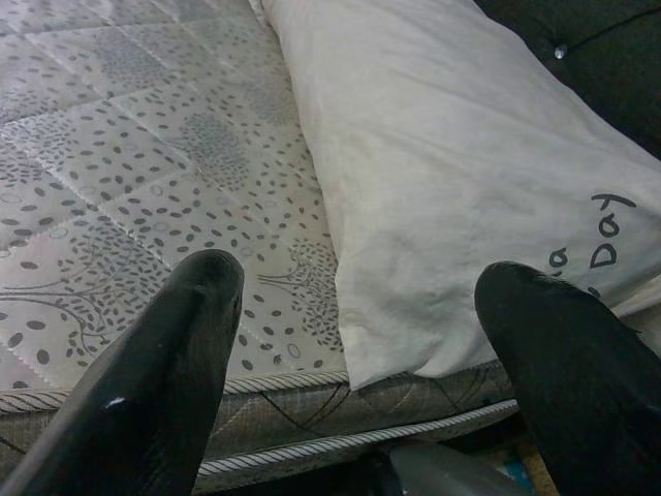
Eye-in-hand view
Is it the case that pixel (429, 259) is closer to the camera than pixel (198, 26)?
yes
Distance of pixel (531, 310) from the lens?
8.3 cm
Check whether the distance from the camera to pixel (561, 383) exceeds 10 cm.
no
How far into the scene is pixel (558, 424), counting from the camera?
7.3 cm
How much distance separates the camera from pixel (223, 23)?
58.9 cm
